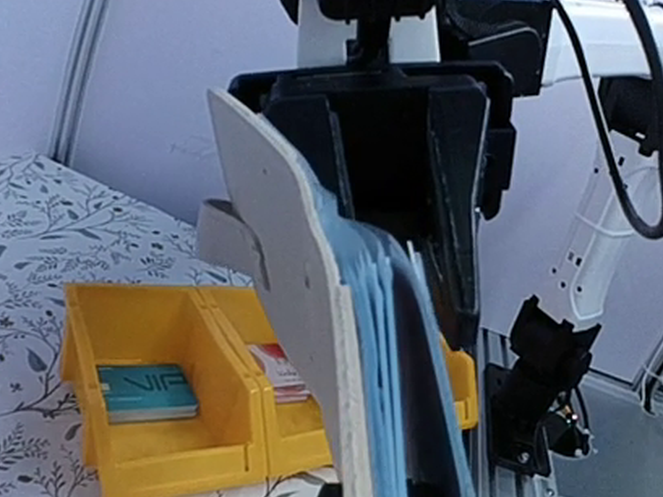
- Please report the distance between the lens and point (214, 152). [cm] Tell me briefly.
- Maybe 81cm.
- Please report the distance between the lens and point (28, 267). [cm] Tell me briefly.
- Maybe 53cm.
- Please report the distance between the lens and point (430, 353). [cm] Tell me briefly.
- Maybe 10cm.
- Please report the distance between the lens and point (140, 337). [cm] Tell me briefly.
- Maybe 45cm.
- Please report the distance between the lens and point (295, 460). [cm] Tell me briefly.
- Maybe 39cm.
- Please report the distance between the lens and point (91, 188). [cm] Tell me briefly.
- Maybe 77cm.
